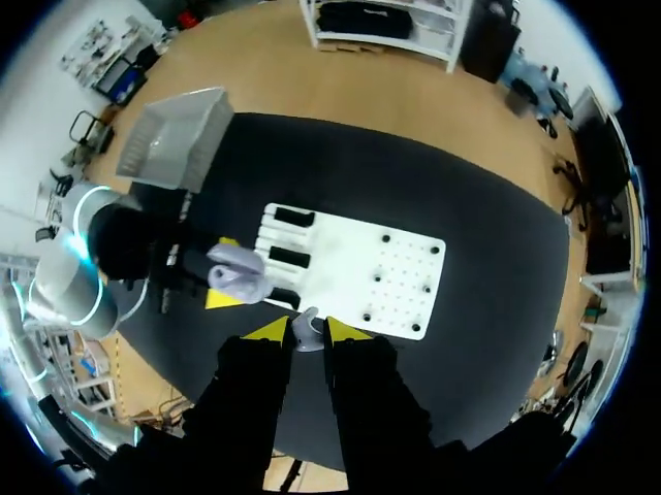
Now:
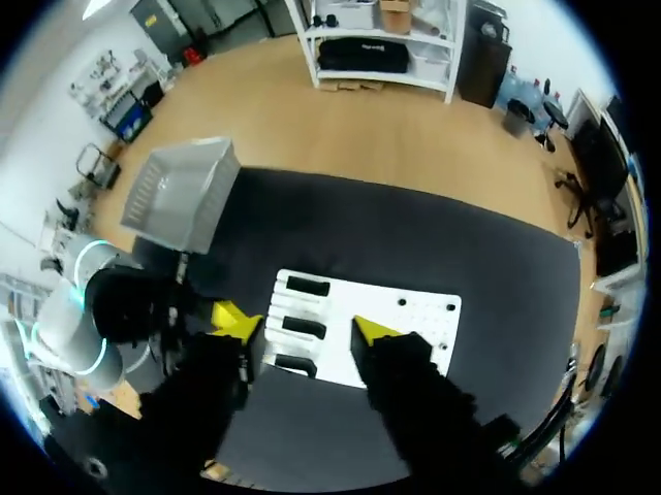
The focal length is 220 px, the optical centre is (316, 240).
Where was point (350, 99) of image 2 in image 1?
[350, 59]
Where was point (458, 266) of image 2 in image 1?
[443, 211]
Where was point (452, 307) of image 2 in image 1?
[437, 250]
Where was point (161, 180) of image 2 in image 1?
[156, 131]
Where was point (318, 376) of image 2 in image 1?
[300, 308]
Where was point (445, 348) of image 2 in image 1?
[429, 290]
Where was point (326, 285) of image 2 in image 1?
[312, 215]
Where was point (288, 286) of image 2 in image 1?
[276, 217]
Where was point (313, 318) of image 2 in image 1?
[299, 249]
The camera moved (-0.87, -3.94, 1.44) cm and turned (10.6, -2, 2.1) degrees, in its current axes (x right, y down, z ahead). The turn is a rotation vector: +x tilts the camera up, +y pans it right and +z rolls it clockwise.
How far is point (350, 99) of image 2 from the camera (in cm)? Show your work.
In image 1: (350, 59)
Lens distortion: too large to triangulate
Estimated depth ~ 146.8 cm
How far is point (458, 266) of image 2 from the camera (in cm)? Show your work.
In image 1: (443, 211)
Lens distortion: too large to triangulate
Estimated depth ~ 29.5 cm
